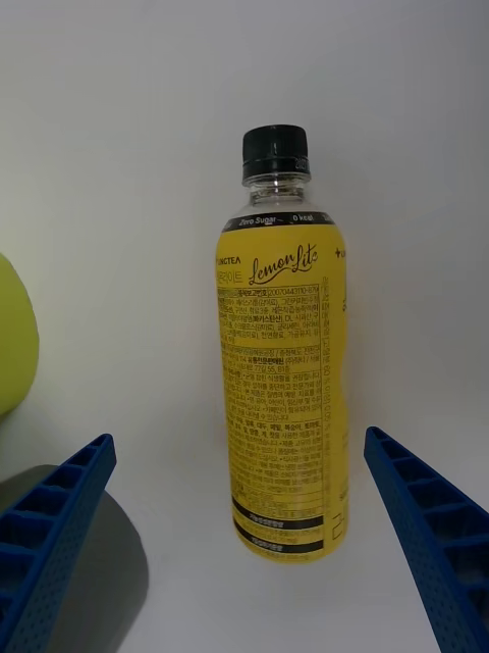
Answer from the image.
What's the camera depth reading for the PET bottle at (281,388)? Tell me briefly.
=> Looks like 17.6 cm.
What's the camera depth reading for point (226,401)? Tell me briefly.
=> Looks like 20.0 cm.
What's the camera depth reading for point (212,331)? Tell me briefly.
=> Looks like 25.3 cm.
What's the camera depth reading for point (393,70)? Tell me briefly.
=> Looks like 18.5 cm.
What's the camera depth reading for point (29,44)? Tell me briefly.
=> Looks like 25.6 cm.
